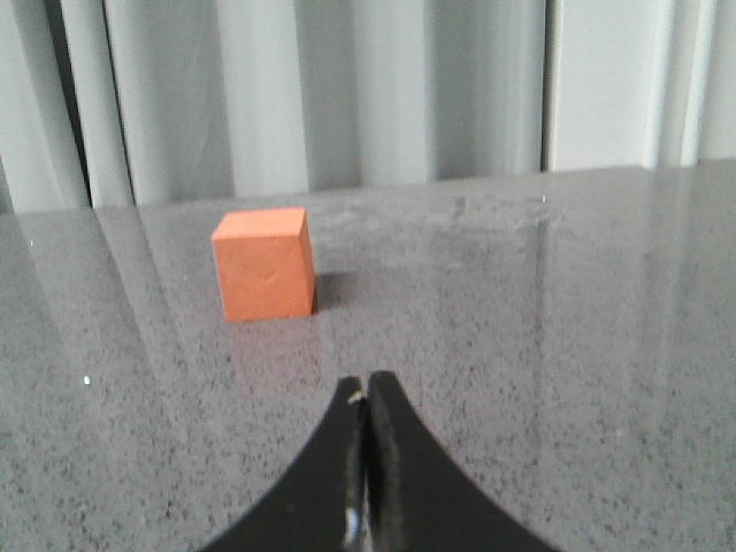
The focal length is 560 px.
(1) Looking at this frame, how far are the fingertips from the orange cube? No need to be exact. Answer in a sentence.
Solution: The separation between the fingertips and the orange cube measures 28 cm.
